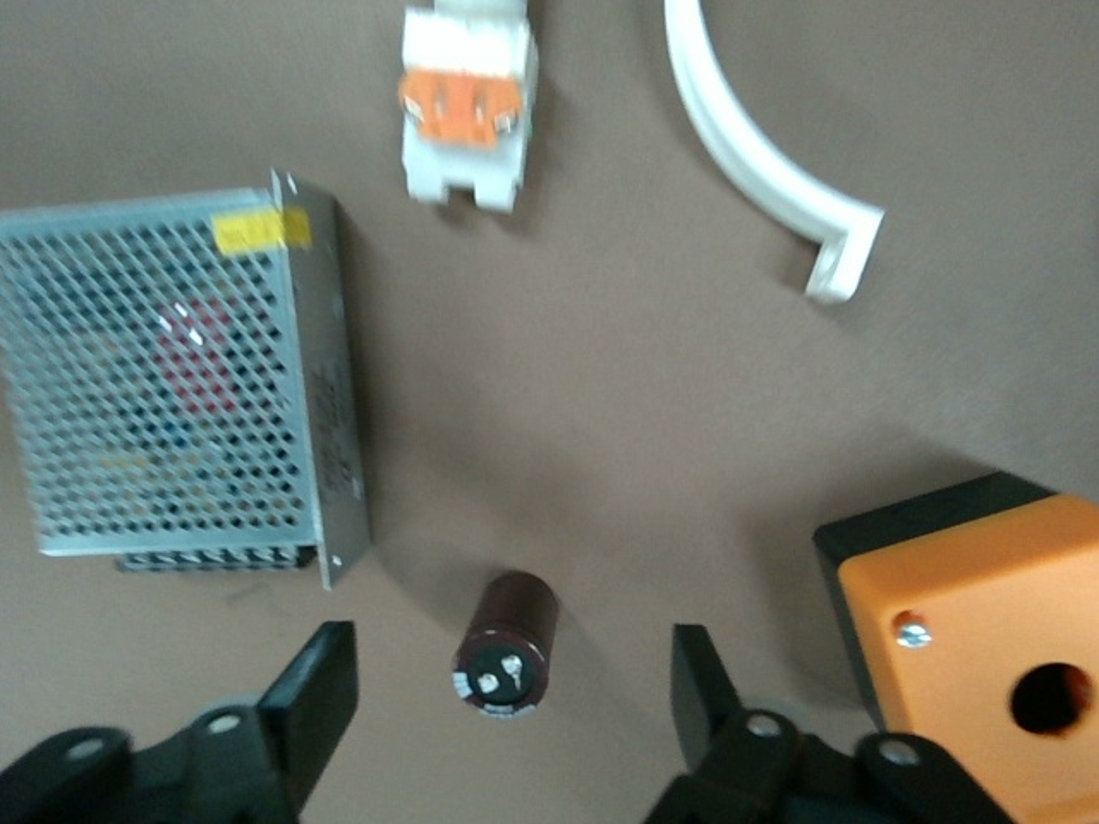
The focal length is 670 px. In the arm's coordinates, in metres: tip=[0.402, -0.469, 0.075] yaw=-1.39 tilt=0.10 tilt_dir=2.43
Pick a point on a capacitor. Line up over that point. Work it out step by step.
Capacitor: at (507, 641)
Where the gripper would land: (542, 560)
Offset right in the image ≈ -0.006 m
Offset up in the image ≈ -0.008 m
Image right, in the arm's axes = (cos(yaw), sin(yaw)) = (cos(-1.39), sin(-1.39)) = (0.180, -0.984)
Image up, in the arm's axes = (-sin(yaw), cos(yaw)) = (0.984, 0.180)
Move = offset right × image right + offset up × image up = -0.006 × (0.180, -0.984) + (-0.008) × (0.984, 0.180) = (-0.009, 0.004) m
Target = tip + move = (0.402, -0.469) + (-0.009, 0.004) = (0.393, -0.465) m
Length of the move = √((-0.009)² + 0.004²) = 0.010 m
Lined up before moving (within 0.02 m)? 0.010 < 0.02, so yes
